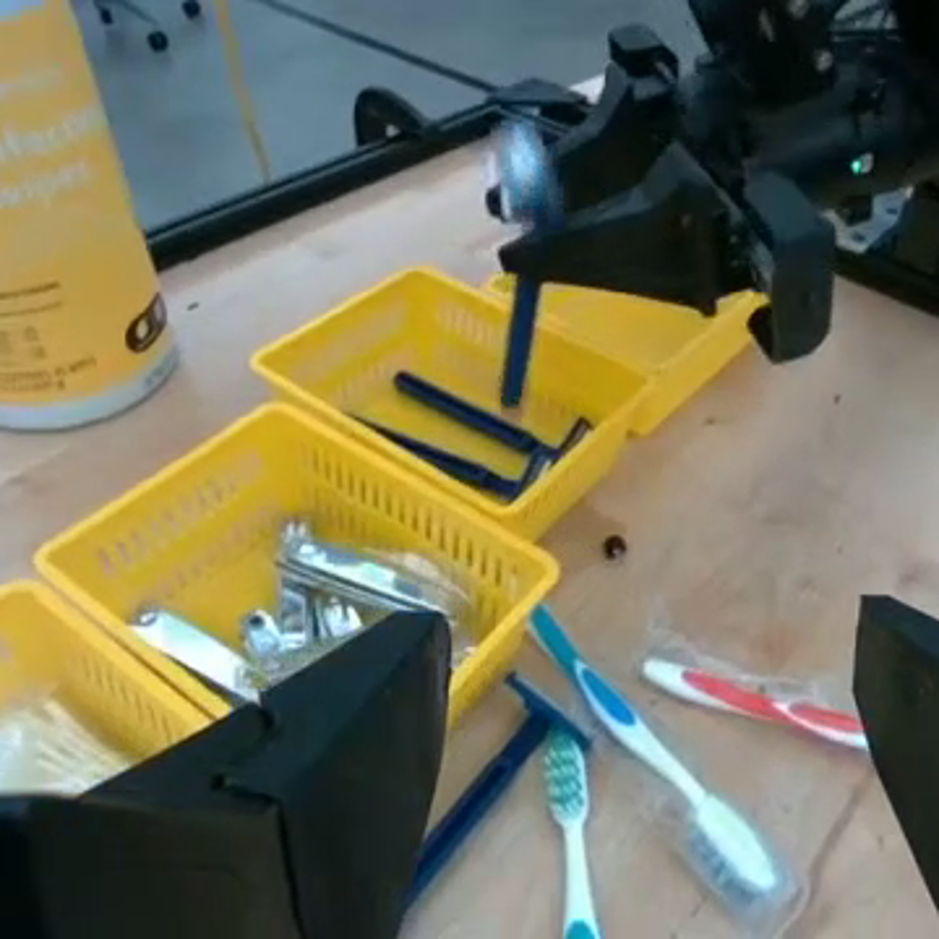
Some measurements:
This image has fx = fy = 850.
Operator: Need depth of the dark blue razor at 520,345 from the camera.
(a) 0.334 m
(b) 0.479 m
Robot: a
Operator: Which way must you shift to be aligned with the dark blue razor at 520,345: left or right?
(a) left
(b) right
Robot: a
